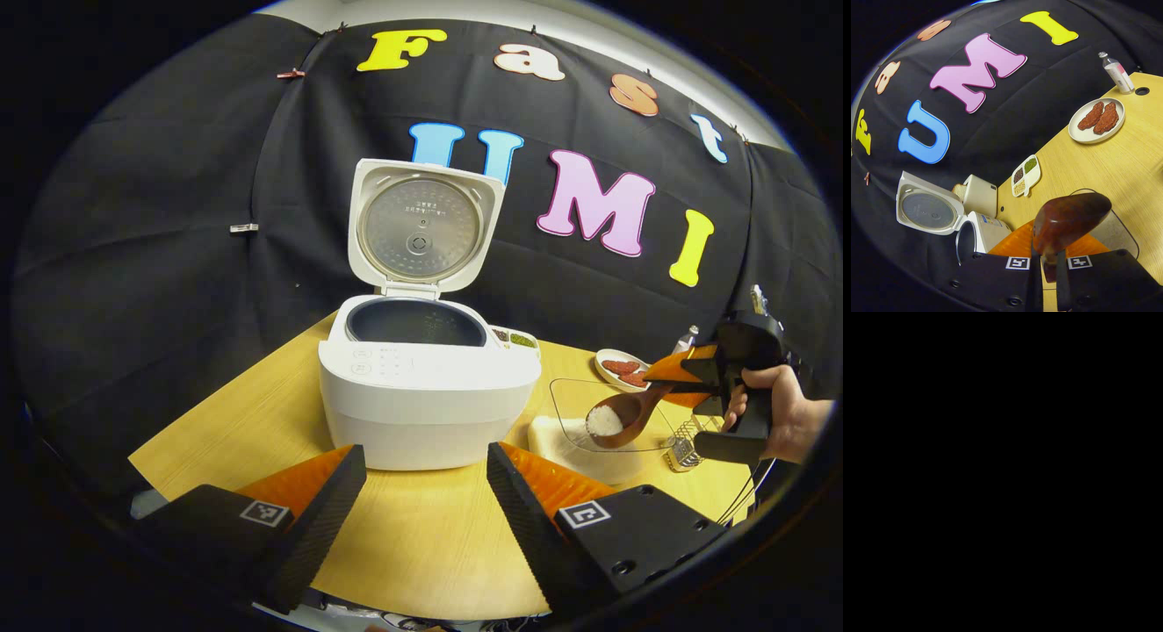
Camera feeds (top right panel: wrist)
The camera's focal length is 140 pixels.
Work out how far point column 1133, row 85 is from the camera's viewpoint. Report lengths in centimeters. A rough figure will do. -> Around 26cm
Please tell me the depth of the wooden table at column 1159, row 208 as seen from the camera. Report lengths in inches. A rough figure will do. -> Around 4in
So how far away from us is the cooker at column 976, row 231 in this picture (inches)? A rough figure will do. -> Around 11in
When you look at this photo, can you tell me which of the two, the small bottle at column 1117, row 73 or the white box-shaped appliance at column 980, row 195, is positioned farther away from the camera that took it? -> The white box-shaped appliance
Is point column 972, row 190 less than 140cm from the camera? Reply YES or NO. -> YES
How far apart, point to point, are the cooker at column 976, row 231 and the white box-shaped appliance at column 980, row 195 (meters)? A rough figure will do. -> Around 0.28m
